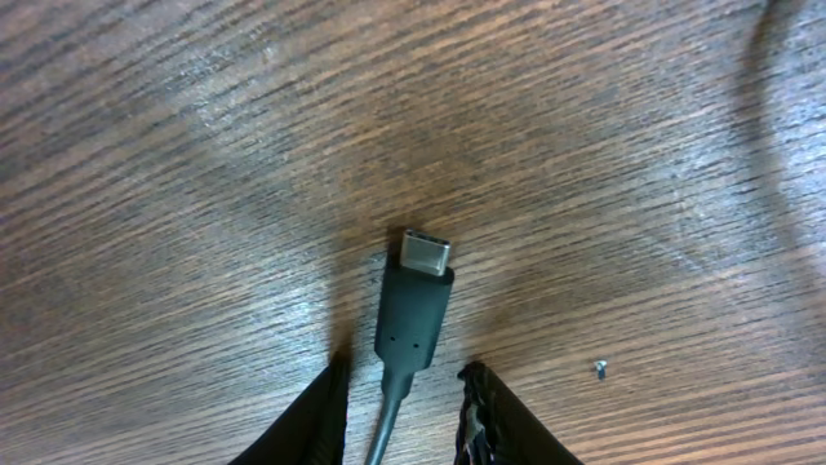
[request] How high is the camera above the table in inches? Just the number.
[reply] 2.5
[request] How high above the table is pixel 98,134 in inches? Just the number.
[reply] 0.0
